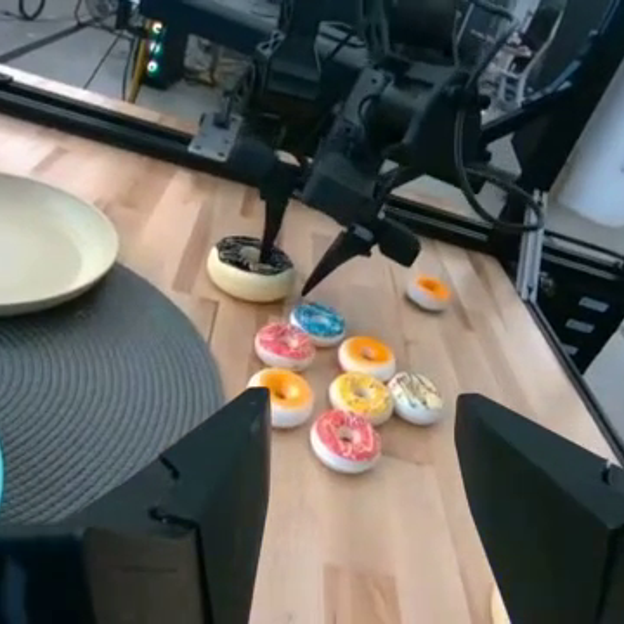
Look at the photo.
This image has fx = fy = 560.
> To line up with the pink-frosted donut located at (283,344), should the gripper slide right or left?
left
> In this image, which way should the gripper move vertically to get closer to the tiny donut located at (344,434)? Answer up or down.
down
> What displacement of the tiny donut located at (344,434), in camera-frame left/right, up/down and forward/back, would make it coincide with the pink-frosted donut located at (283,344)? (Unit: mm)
left 44 millimetres, then up 56 millimetres, then forward 62 millimetres
